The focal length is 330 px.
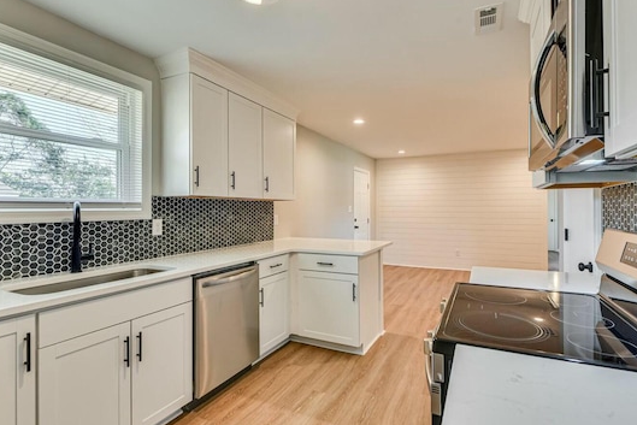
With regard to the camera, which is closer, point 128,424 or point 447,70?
point 128,424

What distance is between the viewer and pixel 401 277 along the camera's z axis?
5.83 metres

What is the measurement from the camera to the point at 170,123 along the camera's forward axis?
2.51 m

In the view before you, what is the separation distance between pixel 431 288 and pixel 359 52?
3.84 m

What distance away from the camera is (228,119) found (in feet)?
8.94

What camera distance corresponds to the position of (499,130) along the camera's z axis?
4514 millimetres

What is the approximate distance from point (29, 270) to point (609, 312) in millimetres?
2698

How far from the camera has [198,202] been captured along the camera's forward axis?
287 centimetres

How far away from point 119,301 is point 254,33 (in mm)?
1740

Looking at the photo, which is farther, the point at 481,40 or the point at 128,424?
the point at 481,40

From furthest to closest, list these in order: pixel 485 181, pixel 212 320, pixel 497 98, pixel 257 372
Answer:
1. pixel 485 181
2. pixel 497 98
3. pixel 257 372
4. pixel 212 320

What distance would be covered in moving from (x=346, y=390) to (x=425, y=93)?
266cm

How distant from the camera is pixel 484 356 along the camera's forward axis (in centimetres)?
81

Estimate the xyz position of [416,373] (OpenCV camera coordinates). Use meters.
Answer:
(0.74, 1.22, 2.47)

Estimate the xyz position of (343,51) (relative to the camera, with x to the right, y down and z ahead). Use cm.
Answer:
(18, -115, 234)

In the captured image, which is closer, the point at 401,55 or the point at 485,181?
the point at 401,55

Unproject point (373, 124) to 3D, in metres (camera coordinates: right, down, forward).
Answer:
(0.74, -1.16, 4.31)

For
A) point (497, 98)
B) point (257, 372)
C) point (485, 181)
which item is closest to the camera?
point (257, 372)

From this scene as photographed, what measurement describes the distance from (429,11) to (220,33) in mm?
1280

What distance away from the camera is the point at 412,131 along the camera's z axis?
184 inches

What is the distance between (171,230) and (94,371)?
1.24 metres

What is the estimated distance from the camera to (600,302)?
1.26 meters

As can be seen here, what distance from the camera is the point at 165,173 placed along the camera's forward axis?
2.52 meters
